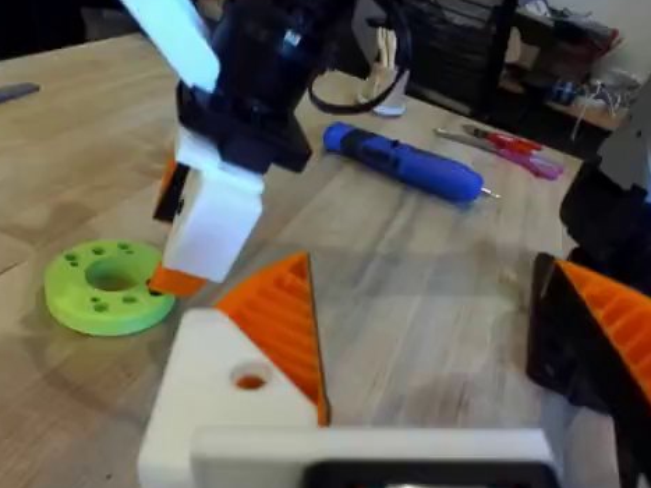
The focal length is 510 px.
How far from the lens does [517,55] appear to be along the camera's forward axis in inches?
74.54

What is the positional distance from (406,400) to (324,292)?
0.383 ft

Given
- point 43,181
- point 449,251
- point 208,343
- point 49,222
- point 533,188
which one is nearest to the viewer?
point 208,343

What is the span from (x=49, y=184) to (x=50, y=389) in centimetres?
23.2

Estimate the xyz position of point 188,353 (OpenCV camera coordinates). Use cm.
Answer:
(-3.3, 2.6, 12.0)

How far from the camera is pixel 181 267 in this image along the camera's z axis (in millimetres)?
286

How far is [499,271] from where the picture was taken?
528 millimetres

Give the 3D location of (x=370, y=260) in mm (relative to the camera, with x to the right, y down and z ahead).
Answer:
(43, 15, 487)

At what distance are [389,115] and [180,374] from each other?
747 millimetres

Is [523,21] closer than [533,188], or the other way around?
[533,188]

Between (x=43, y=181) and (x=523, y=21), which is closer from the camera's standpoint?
(x=43, y=181)

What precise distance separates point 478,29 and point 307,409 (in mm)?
1752

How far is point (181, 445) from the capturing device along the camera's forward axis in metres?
0.095

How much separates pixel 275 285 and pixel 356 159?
0.513 m

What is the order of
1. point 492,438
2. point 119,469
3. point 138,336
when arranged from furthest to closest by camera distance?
point 138,336 > point 119,469 > point 492,438

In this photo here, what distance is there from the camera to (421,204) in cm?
60.3

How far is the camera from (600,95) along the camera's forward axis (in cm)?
192.5

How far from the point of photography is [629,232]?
0.381 meters

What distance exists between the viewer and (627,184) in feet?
1.238

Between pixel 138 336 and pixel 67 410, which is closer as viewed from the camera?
pixel 67 410

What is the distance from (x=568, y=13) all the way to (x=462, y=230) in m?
1.788

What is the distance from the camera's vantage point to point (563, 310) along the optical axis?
15.9cm

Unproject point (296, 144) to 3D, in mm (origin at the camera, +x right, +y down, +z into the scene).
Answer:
(-15, -51, 262)
